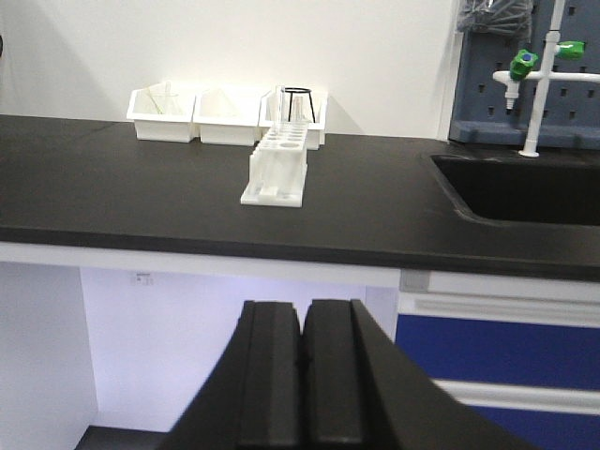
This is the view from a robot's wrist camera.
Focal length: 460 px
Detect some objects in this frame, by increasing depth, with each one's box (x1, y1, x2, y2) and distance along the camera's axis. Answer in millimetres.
blue drawer: [396, 315, 600, 390]; 668 mm
white lab faucet: [492, 0, 600, 158]; 1054 mm
black sink: [432, 156, 600, 226]; 1083 mm
white plastic bin: [259, 90, 328, 150]; 1091 mm
clear plastic bag: [457, 0, 533, 40]; 1094 mm
white plastic bin: [127, 82, 202, 142]; 1172 mm
blue pegboard: [449, 0, 600, 150]; 1204 mm
white plastic bin: [193, 86, 268, 146]; 1296 mm

